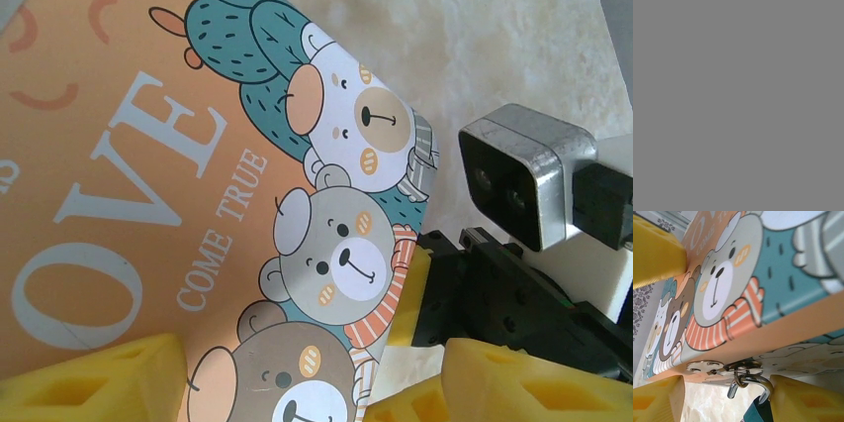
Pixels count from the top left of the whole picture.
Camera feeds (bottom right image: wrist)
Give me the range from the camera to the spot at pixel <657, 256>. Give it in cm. 11.3 cm
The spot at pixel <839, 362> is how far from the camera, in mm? 75 mm
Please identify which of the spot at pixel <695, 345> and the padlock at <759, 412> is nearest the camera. The spot at pixel <695, 345>
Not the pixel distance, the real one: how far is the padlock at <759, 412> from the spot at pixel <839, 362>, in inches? 1.9 in
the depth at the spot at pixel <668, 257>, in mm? 112 mm
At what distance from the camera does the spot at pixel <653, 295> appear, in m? 0.675 m
